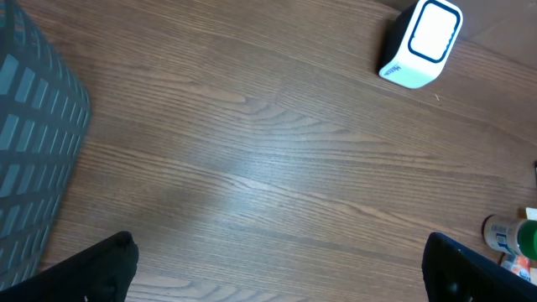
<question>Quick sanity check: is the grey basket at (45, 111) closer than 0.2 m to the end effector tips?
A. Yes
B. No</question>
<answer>B</answer>
